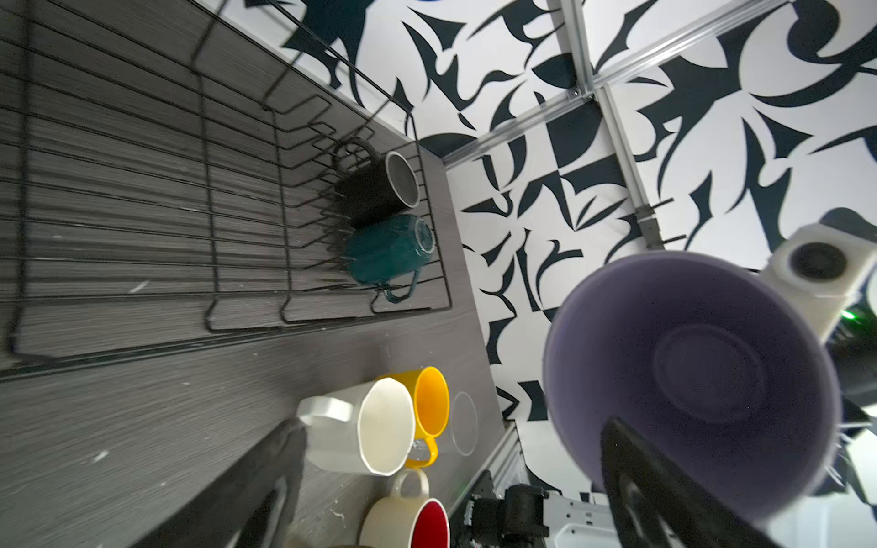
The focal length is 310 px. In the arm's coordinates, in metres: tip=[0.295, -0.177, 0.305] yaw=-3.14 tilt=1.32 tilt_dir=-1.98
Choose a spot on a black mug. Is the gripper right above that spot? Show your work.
Black mug: pixel (375, 189)
Where the gripper would land: (119, 471)
Error right in the image ≈ 0.101 m
Error up in the image ≈ 0.315 m
Image right, in the arm's axes = (cos(yaw), sin(yaw)) = (cos(-3.14), sin(-3.14)) = (-1.000, -0.002)
Image up, in the arm's axes = (-sin(yaw), cos(yaw)) = (0.002, -1.000)
Move = error right · image right + error up · image up = 0.101 · (-1.000, -0.002) + 0.315 · (0.002, -1.000) = (-0.100, -0.315) m
Goal = tip + move = (0.295, -0.177) + (-0.100, -0.315) = (0.195, -0.492) m
Distance to move = √((-0.100)² + (-0.315)²) = 0.330 m
Lined up (within 0.02 m)? 0.330 ≥ 0.02, so no
